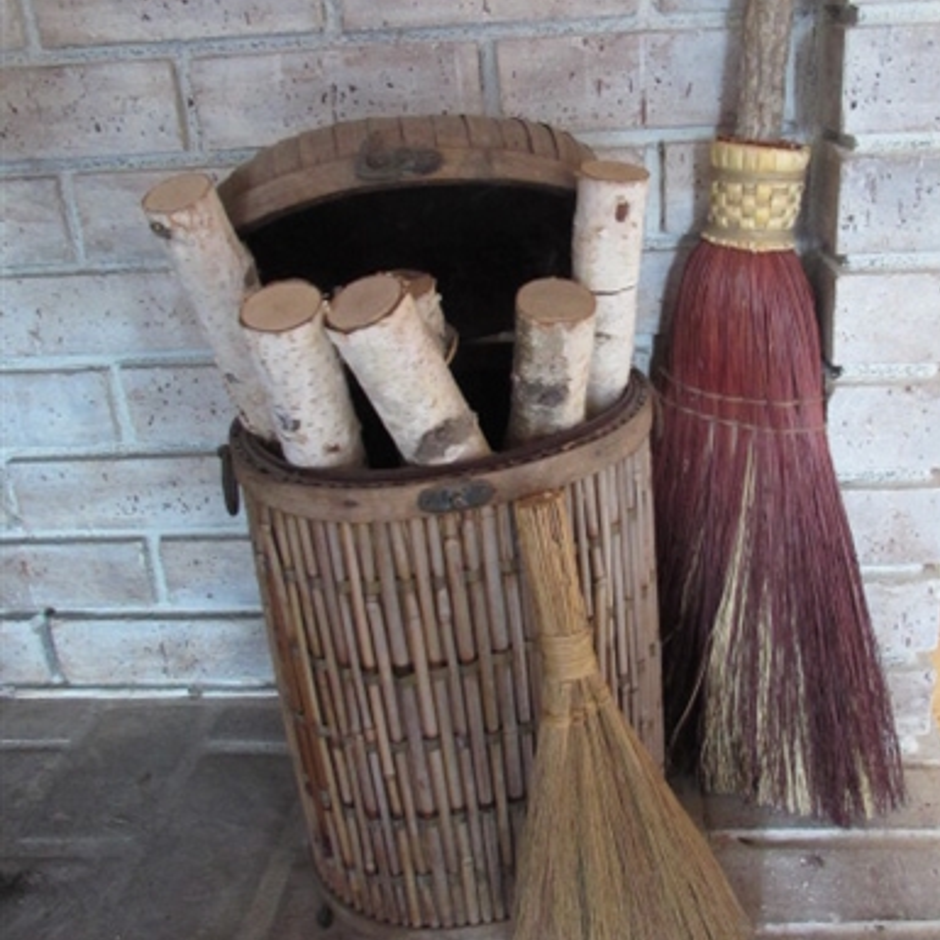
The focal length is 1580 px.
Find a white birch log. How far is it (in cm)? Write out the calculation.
Location: (213, 282)
Edge pixels: (177, 174), (264, 438)
Size in pixels = √((264 - 177)² + (438 - 174)²) = 278 px
True size ≈ 15.0 cm
Depth = focal length × true size / size in pixels = 1580 × 15.0 / 278 = 85.3 cm
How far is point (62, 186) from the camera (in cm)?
107.0
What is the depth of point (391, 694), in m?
0.882
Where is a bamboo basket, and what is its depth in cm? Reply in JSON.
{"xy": [433, 553], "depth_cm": 85.2}
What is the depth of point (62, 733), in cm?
119.0
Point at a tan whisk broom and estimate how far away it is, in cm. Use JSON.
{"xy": [606, 863], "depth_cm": 85.7}
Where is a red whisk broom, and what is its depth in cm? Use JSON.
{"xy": [765, 438], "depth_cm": 100.2}
